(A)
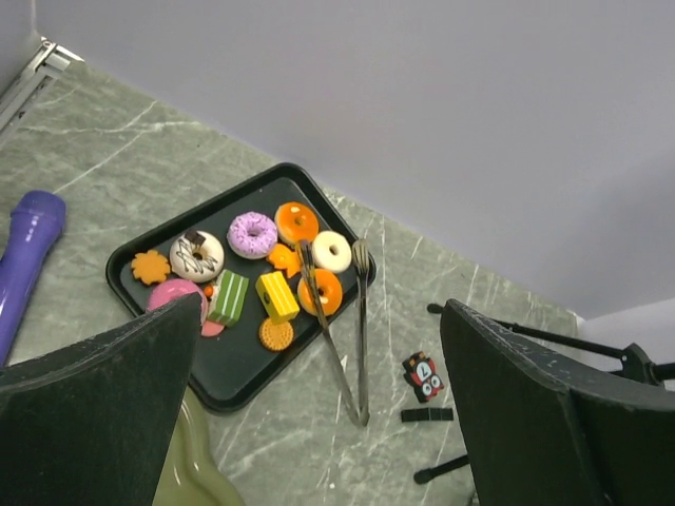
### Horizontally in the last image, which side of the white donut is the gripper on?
Right.

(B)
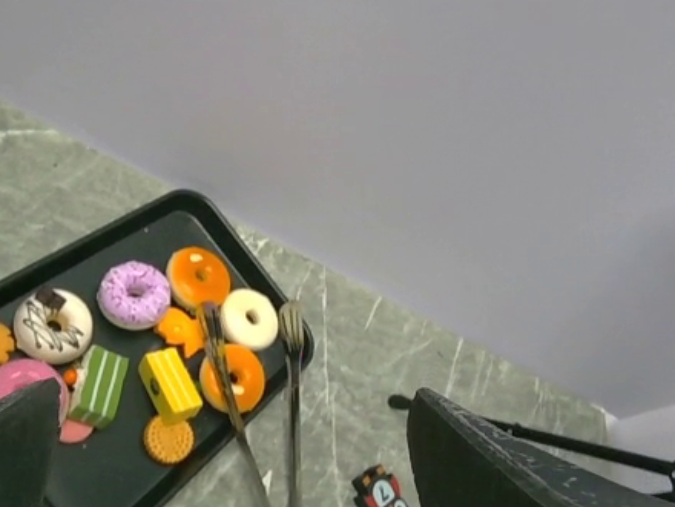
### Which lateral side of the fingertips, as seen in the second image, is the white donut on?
Left.

